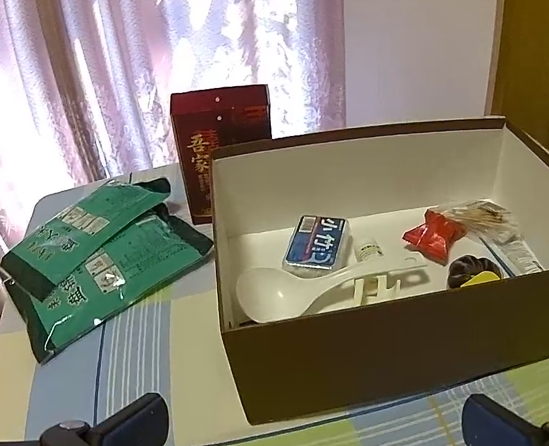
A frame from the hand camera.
[request] Estimate how far from the lens pixel (501,14) is. No need to be exact.
[reply] 25 inches.
[request] Quick one: depth of pixel (447,128)? No need to be exact.
[reply] 19 inches.
[request] Between pixel (291,388) and pixel (433,108), which is further from where the shot was taken?
[reply] Pixel (433,108).
[request] please estimate depth for pixel (205,289)
No need to be exact.
[reply] Its depth is about 19 inches.
[request] How far into the scene is pixel (194,36), counting from the camera? No need to be exact.
[reply] Close to 55 inches.
[request] Depth estimate for pixel (142,45), please. No need to be exact.
[reply] Maybe 53 inches.
[request] how far apart pixel (142,45) and pixel (501,14)
No need to be exact.
[reply] Just about 42 inches.
